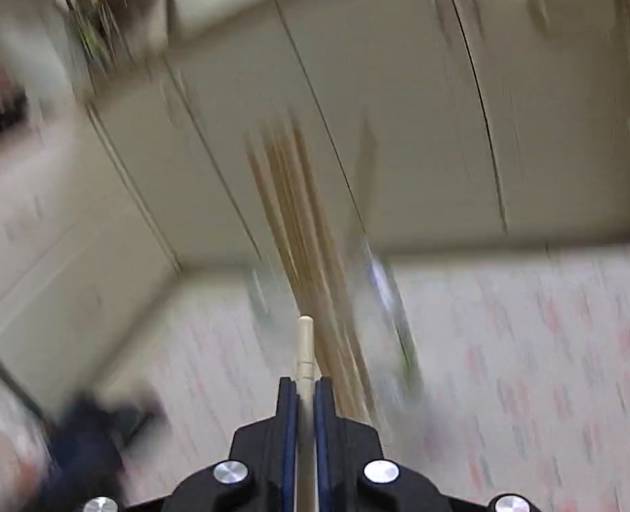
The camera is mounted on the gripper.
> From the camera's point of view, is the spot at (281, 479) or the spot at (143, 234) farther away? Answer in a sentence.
The spot at (143, 234) is deeper.
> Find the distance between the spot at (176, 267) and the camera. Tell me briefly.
Looks like 150 cm.
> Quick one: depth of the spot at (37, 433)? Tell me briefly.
Maybe 65 cm.
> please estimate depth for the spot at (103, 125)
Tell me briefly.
122 cm from the camera.
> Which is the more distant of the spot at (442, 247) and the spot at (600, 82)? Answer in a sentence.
The spot at (442, 247) lies farther out.
